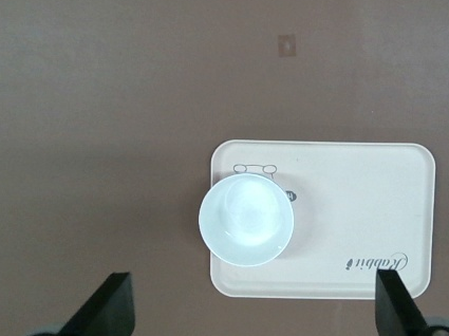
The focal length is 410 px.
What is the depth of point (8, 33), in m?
0.556
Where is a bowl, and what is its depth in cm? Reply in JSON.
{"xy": [247, 220], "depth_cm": 55.3}
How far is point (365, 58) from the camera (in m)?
0.557
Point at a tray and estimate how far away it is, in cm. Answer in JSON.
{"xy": [363, 204], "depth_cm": 56.7}
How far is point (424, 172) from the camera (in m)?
0.563
